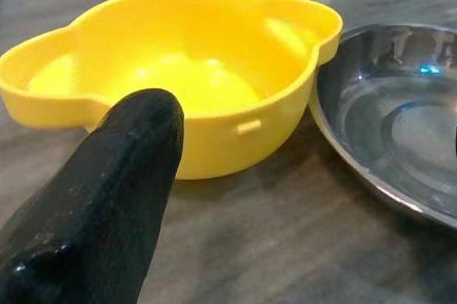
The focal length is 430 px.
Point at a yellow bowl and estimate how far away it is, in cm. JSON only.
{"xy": [238, 55], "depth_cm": 23.0}
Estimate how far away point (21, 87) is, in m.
0.15
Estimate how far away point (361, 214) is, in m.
0.18
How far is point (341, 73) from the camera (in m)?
0.23
